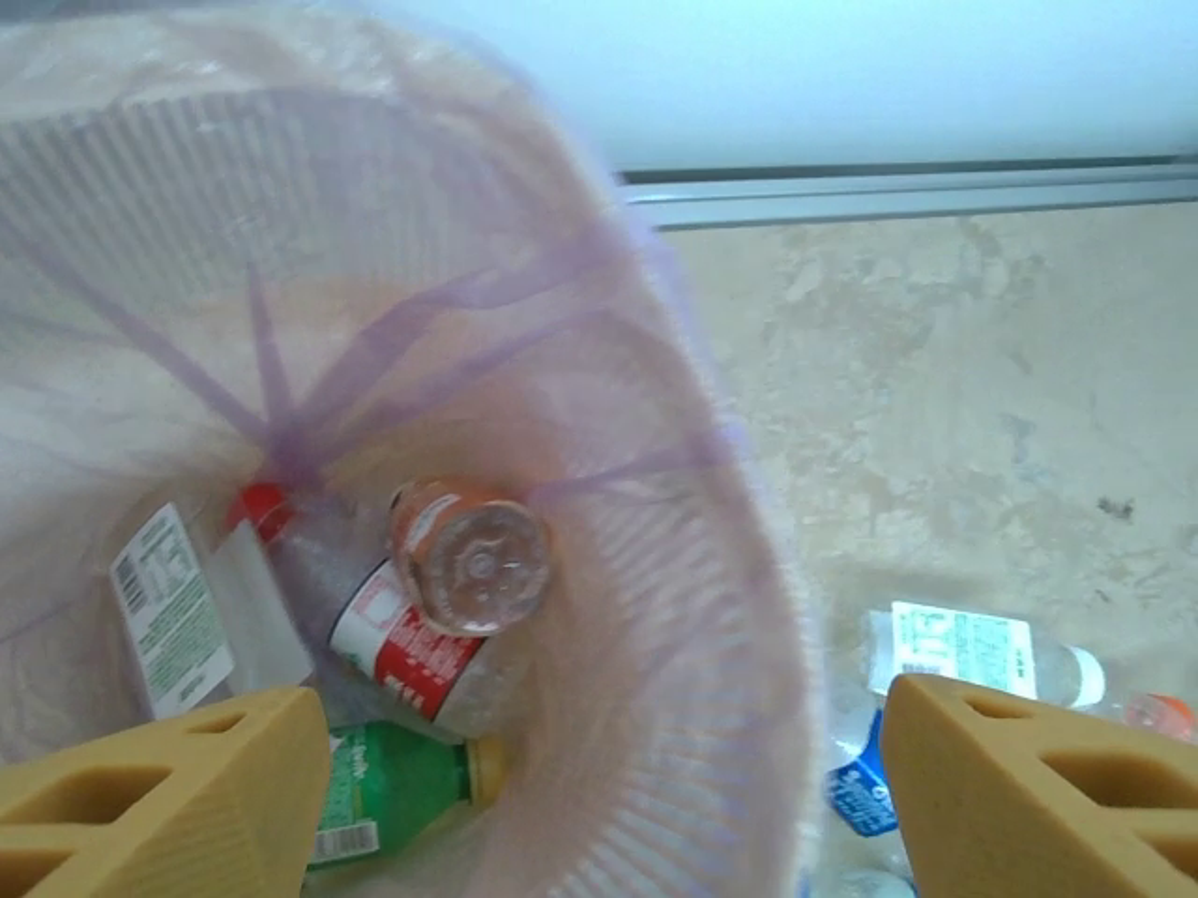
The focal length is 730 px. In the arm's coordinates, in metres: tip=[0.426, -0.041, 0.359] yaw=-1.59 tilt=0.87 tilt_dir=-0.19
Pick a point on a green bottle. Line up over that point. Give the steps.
Green bottle: at (397, 777)
Going straight down, the gripper lands at: (477, 741)
Gap right in the picture ~ -0.036 m
Gap up in the picture ~ -0.017 m
Picture right, in the arm's axes = (cos(yaw), sin(yaw)) = (cos(-1.59), sin(-1.59)) = (-0.019, -1.000)
Picture up, in the arm's axes = (-sin(yaw), cos(yaw)) = (1.000, -0.019)
Move = gap right * picture right + gap up * picture up = -0.036 * (-0.019, -1.000) + (-0.017) * (1.000, -0.019) = (-0.016, 0.036) m
Goal = tip + move = (0.426, -0.041) + (-0.016, 0.036) = (0.410, -0.005) m
Distance to move = sqrt((-0.016)**2 + 0.036**2) = 0.039 m
Already lined up (within 0.02 m)? 0.039 >= 0.02, so no
